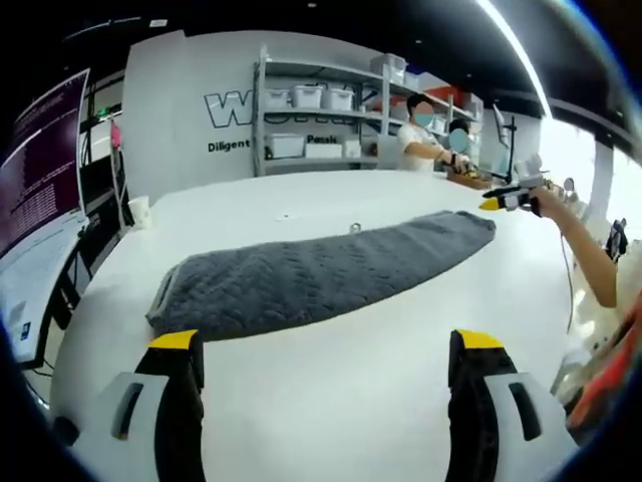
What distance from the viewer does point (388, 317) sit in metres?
0.233

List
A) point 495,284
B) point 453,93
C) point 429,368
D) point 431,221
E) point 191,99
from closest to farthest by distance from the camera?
1. point 429,368
2. point 495,284
3. point 431,221
4. point 191,99
5. point 453,93

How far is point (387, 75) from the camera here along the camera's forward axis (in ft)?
6.624

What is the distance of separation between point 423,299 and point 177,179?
2.719 m

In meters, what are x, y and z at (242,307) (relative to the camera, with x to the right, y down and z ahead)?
(-0.094, 0.075, 0.220)

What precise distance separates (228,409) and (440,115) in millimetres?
4585

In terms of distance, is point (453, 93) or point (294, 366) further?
point (453, 93)

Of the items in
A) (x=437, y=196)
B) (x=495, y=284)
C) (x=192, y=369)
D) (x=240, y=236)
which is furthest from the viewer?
(x=437, y=196)

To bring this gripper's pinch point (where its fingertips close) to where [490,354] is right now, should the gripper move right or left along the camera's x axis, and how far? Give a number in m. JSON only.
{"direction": "right", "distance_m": 0.077}

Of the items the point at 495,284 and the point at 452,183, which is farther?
the point at 452,183

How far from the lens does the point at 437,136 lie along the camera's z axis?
2784 millimetres

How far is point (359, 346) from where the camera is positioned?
0.647 feet

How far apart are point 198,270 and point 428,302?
13.04 inches

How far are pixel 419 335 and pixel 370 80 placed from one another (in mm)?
3059

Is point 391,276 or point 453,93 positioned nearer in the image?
point 391,276

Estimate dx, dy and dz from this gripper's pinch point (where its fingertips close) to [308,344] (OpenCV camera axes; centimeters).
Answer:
(-1.5, 5.6, 7.5)

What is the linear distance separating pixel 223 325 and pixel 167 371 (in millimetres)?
148

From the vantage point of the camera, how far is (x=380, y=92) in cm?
264.9

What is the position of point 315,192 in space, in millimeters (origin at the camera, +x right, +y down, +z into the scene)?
(-34, -168, 720)

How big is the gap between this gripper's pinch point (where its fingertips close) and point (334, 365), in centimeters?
8.7

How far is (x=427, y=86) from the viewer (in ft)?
10.048

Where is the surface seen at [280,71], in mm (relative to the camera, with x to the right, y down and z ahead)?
(-528, -1988, 1878)

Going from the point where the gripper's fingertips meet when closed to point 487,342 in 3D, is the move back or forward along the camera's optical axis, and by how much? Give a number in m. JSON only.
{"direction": "back", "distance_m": 0.051}

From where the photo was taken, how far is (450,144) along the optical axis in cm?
163.9

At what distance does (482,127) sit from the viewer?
11.224 ft

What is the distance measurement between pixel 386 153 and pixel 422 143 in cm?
45.4

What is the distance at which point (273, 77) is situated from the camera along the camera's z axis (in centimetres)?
202.1
